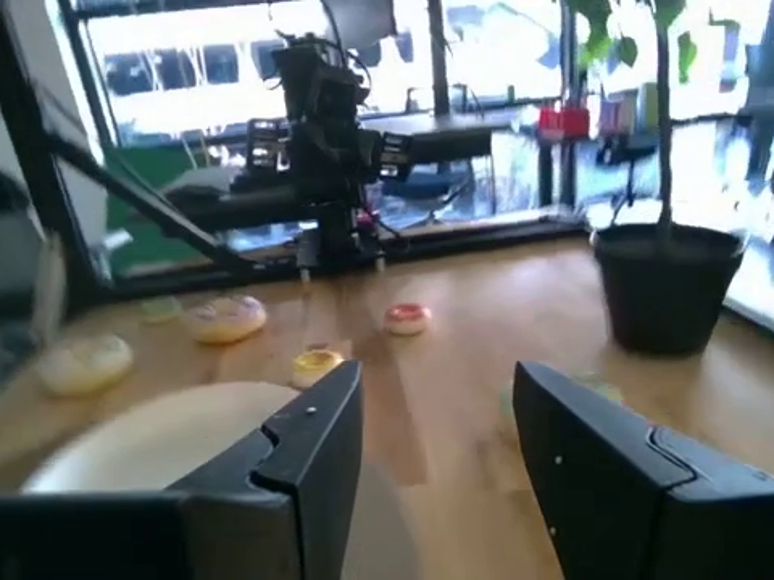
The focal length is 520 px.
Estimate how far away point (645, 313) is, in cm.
42.6
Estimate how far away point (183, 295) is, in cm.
73.0
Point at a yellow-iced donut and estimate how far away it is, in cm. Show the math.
Location: (224, 319)
Edges: (191, 335), (261, 305)
Apparent size = √((261 - 191)² + (335 - 305)²) = 76 px
Real size ≈ 8.1 cm
Distance from the camera = focal length · real size / apparent size = 520 · 8.1 / 76 = 55.4 cm
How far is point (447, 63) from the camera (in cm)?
145.3
